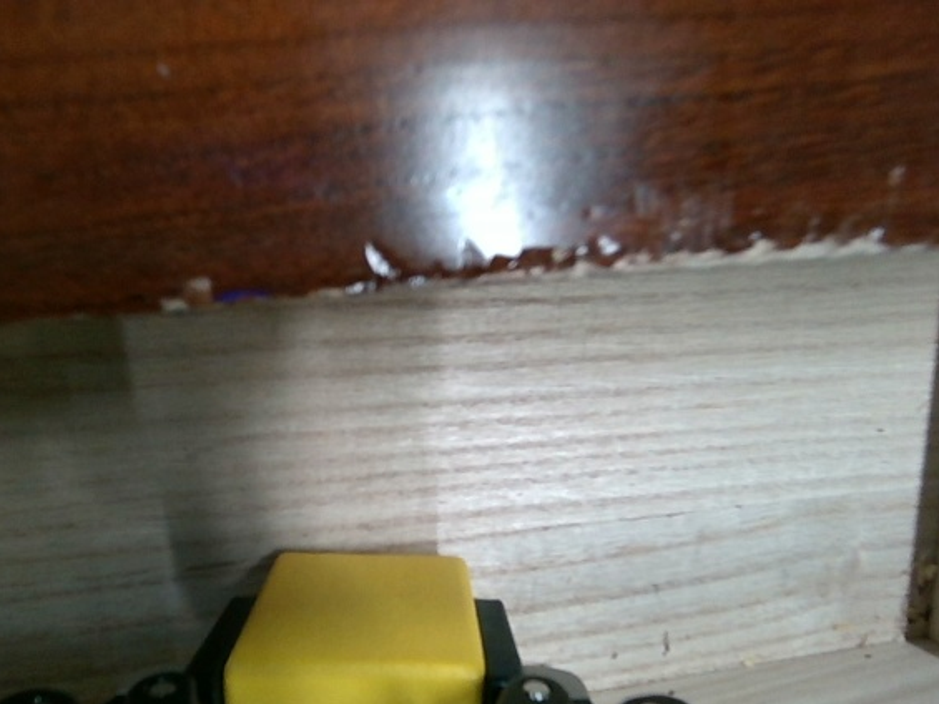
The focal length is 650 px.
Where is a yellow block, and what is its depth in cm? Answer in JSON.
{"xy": [354, 671], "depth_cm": 11.9}
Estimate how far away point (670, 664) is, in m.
0.194
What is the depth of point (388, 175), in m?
0.075
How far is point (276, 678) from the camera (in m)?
0.118
